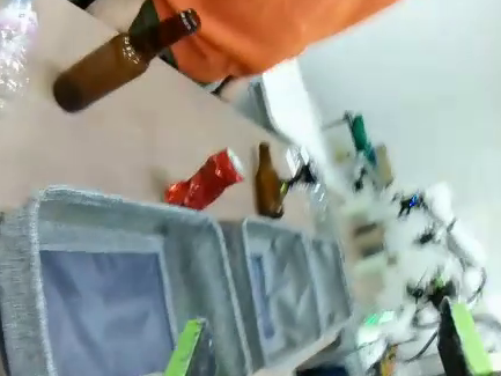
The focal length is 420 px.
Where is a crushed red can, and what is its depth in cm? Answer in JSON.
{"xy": [222, 170], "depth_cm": 55.9}
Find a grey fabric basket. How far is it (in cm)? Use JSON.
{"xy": [73, 222], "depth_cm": 40.8}
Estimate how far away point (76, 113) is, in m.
0.478
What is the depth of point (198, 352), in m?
0.120
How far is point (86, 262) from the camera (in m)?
0.422
